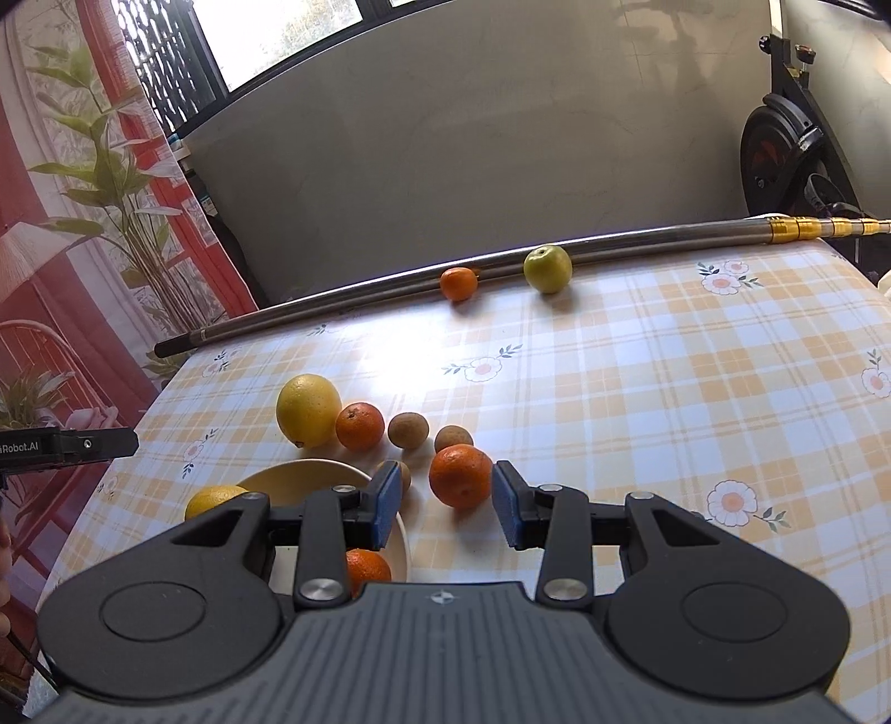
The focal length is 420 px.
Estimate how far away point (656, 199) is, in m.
1.209
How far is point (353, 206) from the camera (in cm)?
144.6
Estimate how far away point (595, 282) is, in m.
0.385
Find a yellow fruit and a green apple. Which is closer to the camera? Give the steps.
Yellow fruit: at (307, 408), depth ≈ 30.5 cm
Green apple: at (549, 265), depth ≈ 37.1 cm
Comparison: 30.5 < 37.1
Closer: yellow fruit
